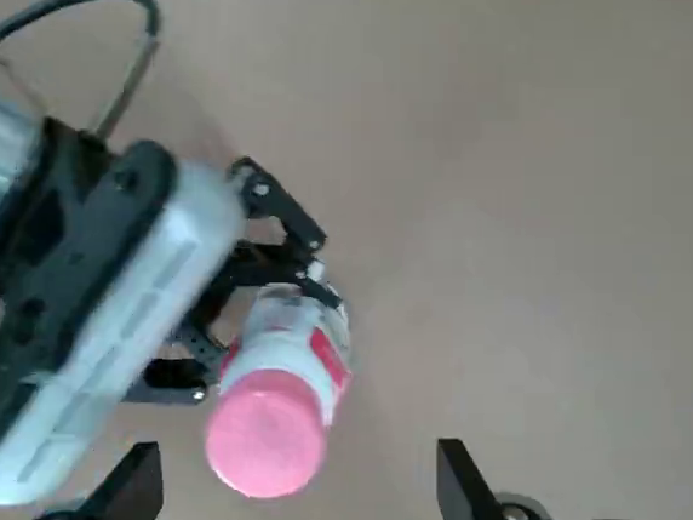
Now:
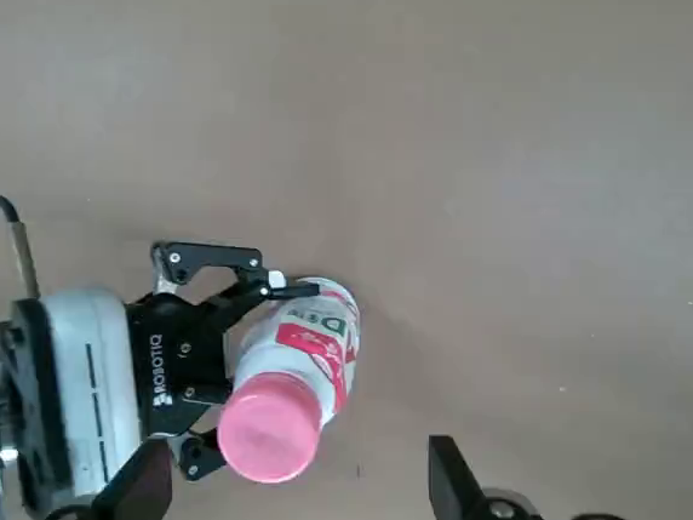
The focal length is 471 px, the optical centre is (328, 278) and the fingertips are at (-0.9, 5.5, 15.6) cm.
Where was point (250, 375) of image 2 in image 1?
[273, 364]
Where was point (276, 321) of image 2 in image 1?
[307, 319]
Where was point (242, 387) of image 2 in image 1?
[262, 374]
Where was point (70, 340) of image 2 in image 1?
[178, 226]
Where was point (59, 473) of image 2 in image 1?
[59, 354]
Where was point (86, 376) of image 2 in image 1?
[157, 271]
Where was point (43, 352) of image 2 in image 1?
[145, 218]
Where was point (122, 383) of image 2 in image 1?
[181, 301]
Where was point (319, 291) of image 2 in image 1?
[336, 306]
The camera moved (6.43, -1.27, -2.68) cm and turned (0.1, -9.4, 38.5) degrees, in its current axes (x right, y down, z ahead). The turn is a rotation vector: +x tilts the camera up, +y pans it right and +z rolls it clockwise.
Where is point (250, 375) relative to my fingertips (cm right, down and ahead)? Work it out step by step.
In image 1: (273, 364)
Lens distortion: small
Without the rotation = (273, 364) rotated by (-0.1, 9.4, -38.5) degrees = (411, 356)
Disparity in x = 411 - 250 = 161 px
Pixels from centre = 411 - 328 = 83 px
Depth = (focal length * move right - pixels from centre * move ahead) / disparity = (471 * 6.43 - 83 * (-2.68)) / 161 = (3028.53 - (-222.44)) / 161 = 3250.97 / 161 = 20.2 cm
Right of the camera = (x - centre x) * depth / focal length = (250 - 328) * 20.2 / 471 = -3.3 cm
Down from the camera = (y - centre y) * depth / focal length = (375 - 278) * 20.2 / 471 = 4.2 cm
Offset = (right, down, depth) - fingertips = (-3.3, 4.2, 20.2) - (-0.9, 5.5, 15.6) = (-2.4, -1.3, 4.6) cm
Between the fingers? no
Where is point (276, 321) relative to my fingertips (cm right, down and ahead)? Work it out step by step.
In image 1: (307, 319)
Lens distortion: small
Without the rotation = (307, 319) rotated by (-0.1, 9.4, -38.5) degrees = (410, 299)
Disparity in x = 410 - 276 = 134 px
Pixels from centre = 410 - 328 = 82 px
Depth = (focal length * move right - pixels from centre * move ahead) / disparity = (471 * 6.43 - 82 * (-2.68)) / 134 = (3028.53 - (-219.76)) / 134 = 3248.29 / 134 = 24.2 cm
Right of the camera = (x - centre x) * depth / focal length = (276 - 328) * 24.2 / 471 = -2.7 cm
Down from the camera = (y - centre y) * depth / focal length = (321 - 278) * 24.2 / 471 = 2.2 cm
Offset = (right, down, depth) - fingertips = (-2.7, 2.2, 24.2) - (-0.9, 5.5, 15.6) = (-1.8, -3.3, 8.6) cm
Between the fingers? no
